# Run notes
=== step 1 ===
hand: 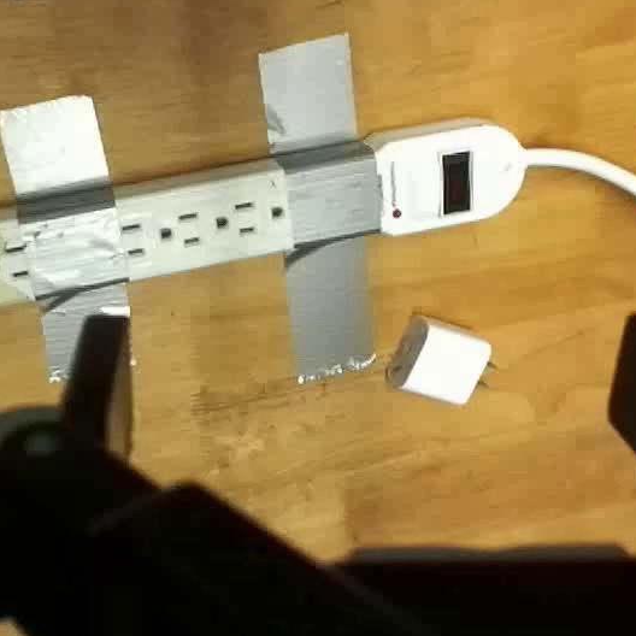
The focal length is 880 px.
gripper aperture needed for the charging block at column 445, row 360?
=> ~51 millimeters.
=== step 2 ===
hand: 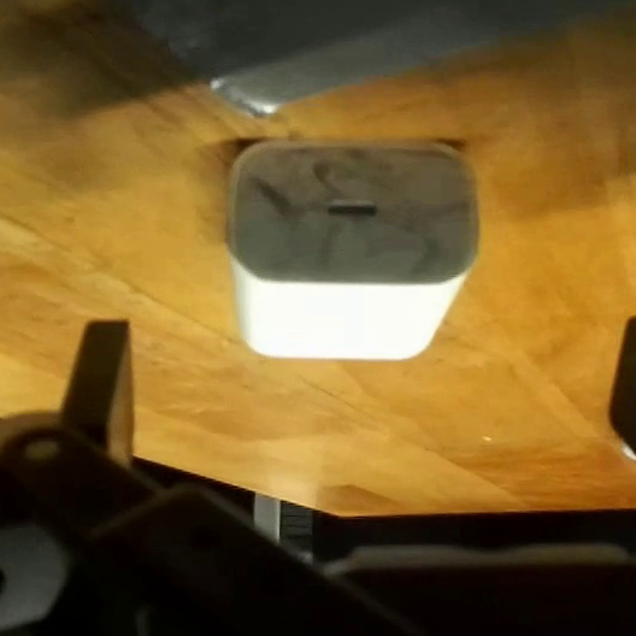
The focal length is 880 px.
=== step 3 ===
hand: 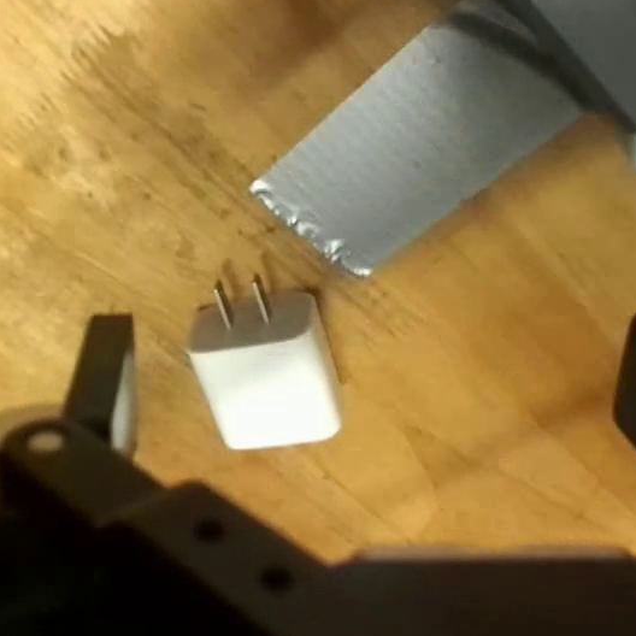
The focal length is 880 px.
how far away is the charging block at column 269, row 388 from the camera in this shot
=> ~281 millimeters.
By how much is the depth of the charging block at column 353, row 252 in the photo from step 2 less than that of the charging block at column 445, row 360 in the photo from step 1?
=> 353 millimeters.
